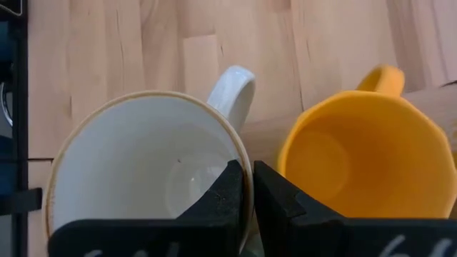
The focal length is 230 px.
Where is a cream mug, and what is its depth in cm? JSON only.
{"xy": [145, 154], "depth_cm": 13.3}
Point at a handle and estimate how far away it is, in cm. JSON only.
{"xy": [230, 97], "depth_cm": 12.4}
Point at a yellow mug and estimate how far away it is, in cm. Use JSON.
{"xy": [365, 156], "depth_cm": 17.7}
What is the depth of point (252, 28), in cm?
27.9
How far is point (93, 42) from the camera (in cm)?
28.9
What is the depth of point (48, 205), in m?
0.101
